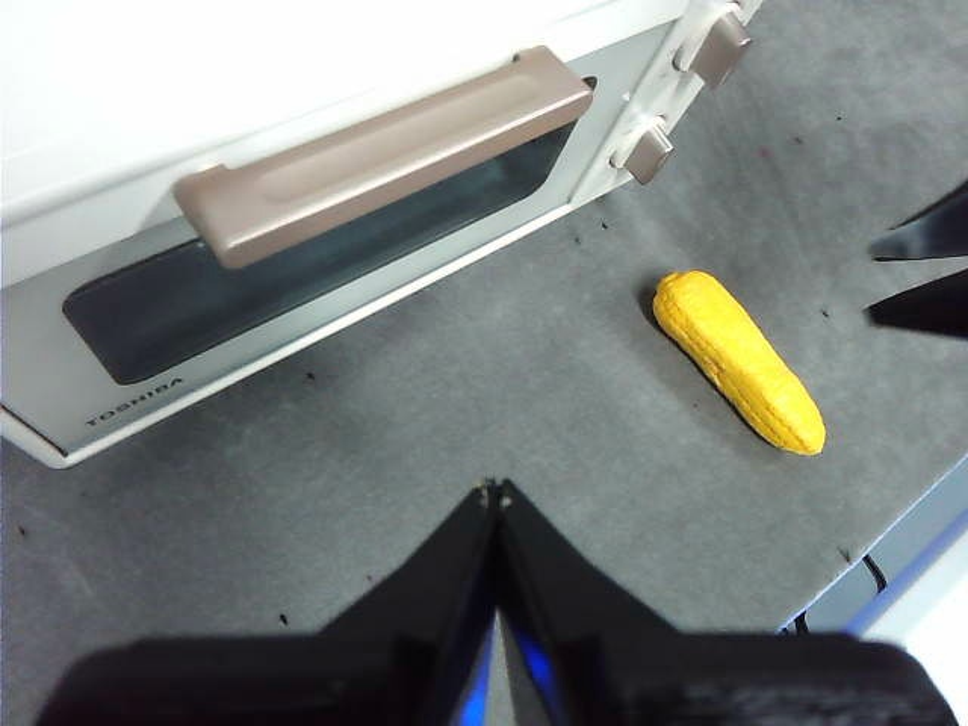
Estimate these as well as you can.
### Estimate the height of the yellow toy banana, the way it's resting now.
3.1 centimetres

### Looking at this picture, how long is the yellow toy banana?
13.6 centimetres

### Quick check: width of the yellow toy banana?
3.9 centimetres

